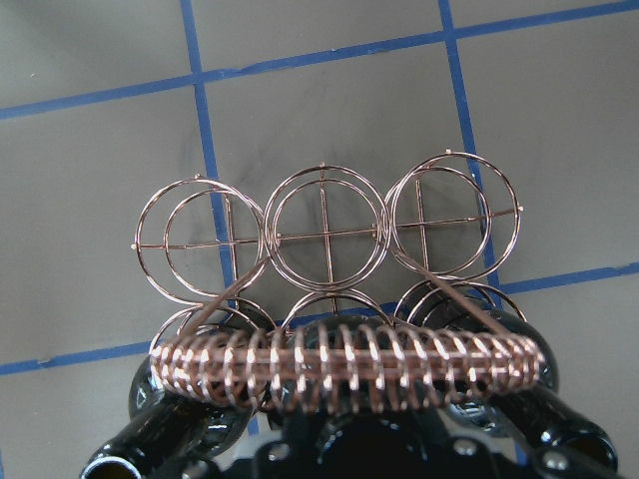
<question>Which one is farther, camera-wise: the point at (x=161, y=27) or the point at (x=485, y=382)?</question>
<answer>the point at (x=161, y=27)</answer>
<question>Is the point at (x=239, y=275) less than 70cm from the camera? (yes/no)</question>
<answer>yes</answer>
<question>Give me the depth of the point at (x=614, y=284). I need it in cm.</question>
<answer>41.9cm</answer>
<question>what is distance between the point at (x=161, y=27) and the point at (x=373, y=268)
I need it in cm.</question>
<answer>29.9cm</answer>
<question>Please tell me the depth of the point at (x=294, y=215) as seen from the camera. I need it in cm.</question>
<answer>42.5cm</answer>
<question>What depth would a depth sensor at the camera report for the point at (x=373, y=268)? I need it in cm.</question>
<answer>38.4cm</answer>
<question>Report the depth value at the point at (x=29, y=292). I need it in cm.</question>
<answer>43.1cm</answer>
